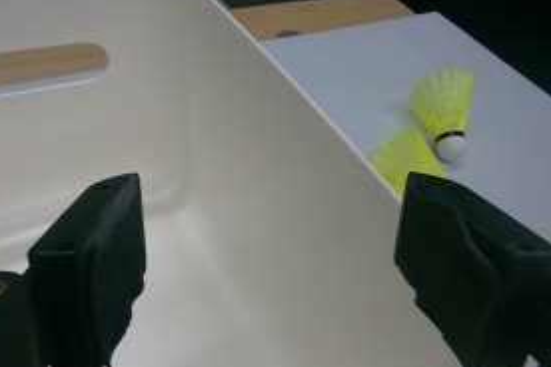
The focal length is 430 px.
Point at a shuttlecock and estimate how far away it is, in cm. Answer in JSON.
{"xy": [442, 90], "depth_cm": 41.7}
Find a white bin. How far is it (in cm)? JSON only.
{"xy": [284, 362], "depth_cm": 27.0}
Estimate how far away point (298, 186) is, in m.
0.212
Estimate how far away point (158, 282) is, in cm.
28.6
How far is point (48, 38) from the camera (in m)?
0.228
